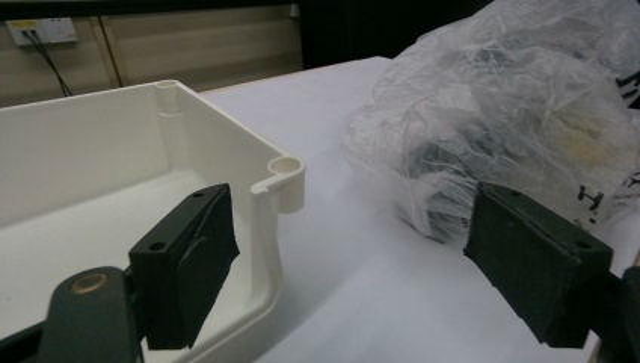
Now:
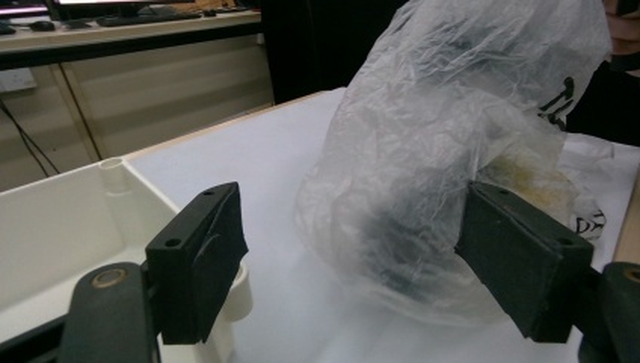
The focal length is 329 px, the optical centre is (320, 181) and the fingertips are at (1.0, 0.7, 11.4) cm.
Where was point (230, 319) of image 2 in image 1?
[284, 210]
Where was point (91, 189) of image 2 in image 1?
[143, 107]
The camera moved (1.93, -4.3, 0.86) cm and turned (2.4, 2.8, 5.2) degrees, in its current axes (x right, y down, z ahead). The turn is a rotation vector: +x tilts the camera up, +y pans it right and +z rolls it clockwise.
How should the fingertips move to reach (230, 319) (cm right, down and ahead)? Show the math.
Same point in image 1: (284, 210)
Lens distortion: small
Corrected for the turn = (284, 210) rotated by (-2.4, -2.8, -5.2) degrees = (271, 228)
Shift in y = 228 − 319 = -91 px
Pixels from centre = 228 − 181 = 47 px
Depth = (focal length × move down − pixels from centre × move ahead) / shift = (329 × (-4.3) − 47 × 0.86) / (-91) = (-1414.7 − 40.42) / (-91) = -1455.12 / (-91) = 16.0 cm
Right of the camera = (x − centre x) × depth / focal length = (230 − 320) × 16.0 / 329 = -4.4 cm
Down from the camera = (y − centre y) × depth / focal length = (319 − 181) × 16.0 / 329 = 6.7 cm
Offset = (right, down, depth) − fingertips = (-4.4, 6.7, 16.0) − (1.0, 0.7, 11.4) = (-5.4, 6.0, 4.6) cm
If I closed now, would that point be between the fingertips? no
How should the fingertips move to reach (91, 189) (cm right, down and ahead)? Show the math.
Same point in image 1: (143, 107)
Lens distortion: small
Corrected for the turn = (143, 107) rotated by (-2.4, -2.8, -5.2) degrees = (118, 137)
Shift in y = 137 − 189 = -52 px
Pixels from centre = 137 − 181 = -44 px
Depth = (focal length × move down − pixels from centre × move ahead) / shift = (329 × (-4.3) − (-44) × 0.86) / (-52) = (-1414.7 − (-37.84)) / (-52) = -1376.86 / (-52) = 26.5 cm
Right of the camera ≈ -18.6 cm
Down from the camera ≈ 0.6 cm
Offset = (right, down, depth) − fingertips = (-18.6, 0.6, 26.5) − (1.0, 0.7, 11.4) = (-19.6, -0.1, 15.1) cm
If I closed now, would that point be between the fingertips? no
